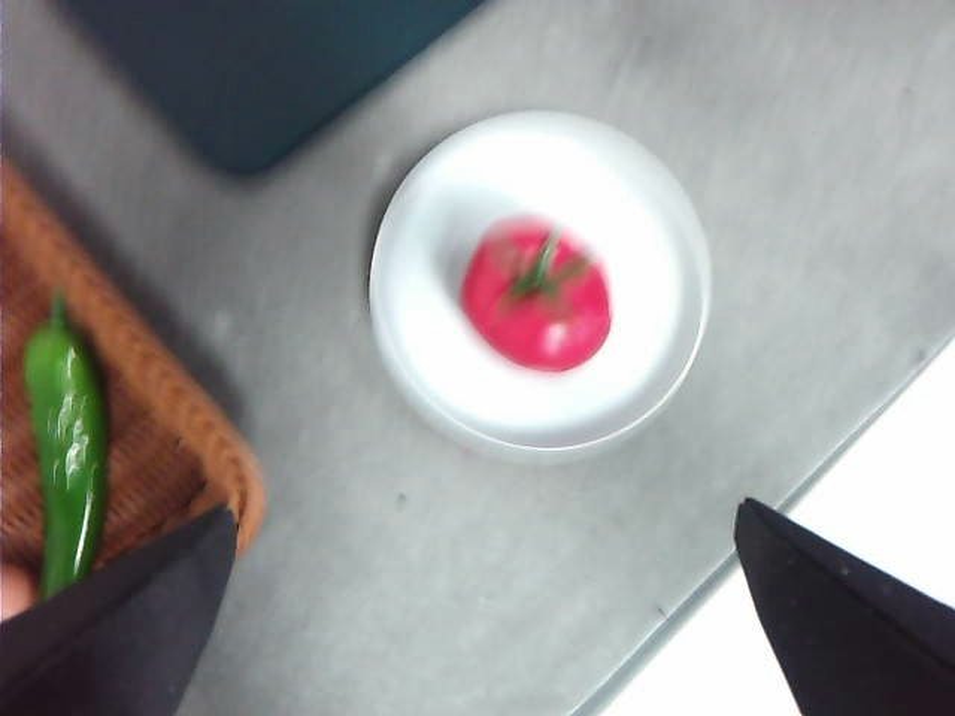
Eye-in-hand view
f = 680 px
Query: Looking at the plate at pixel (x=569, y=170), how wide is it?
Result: Roughly 18.9 cm.
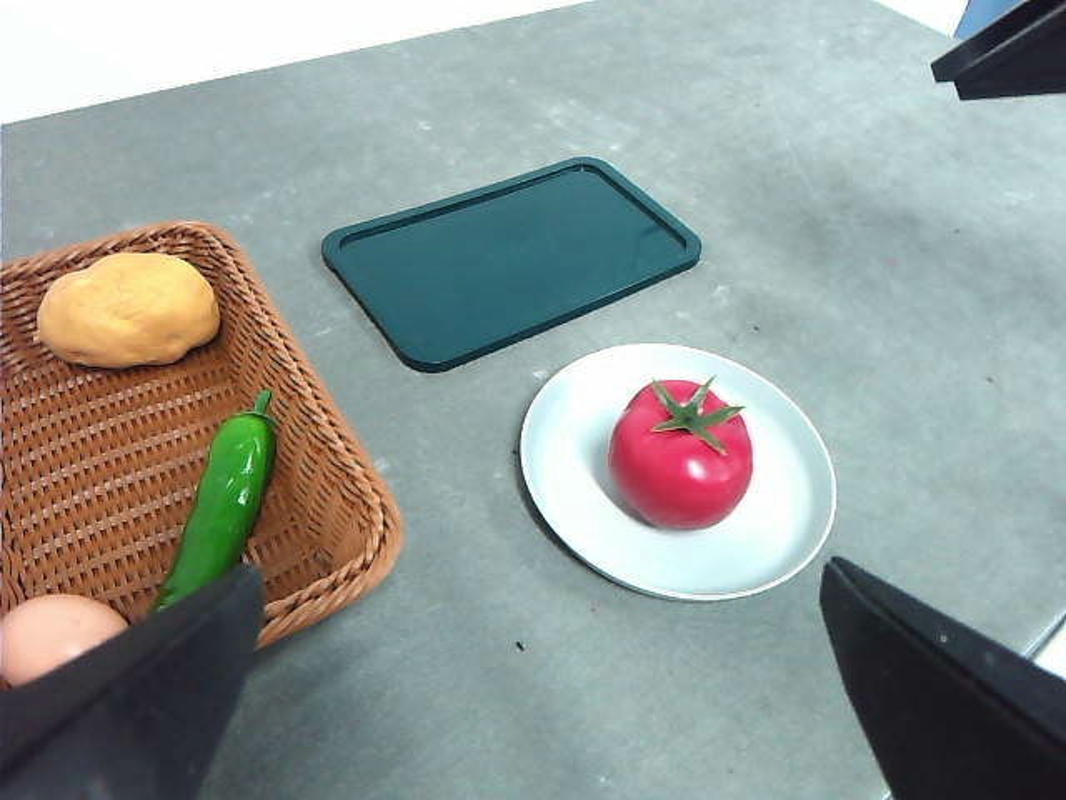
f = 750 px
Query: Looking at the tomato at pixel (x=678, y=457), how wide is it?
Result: Roughly 8.0 cm.
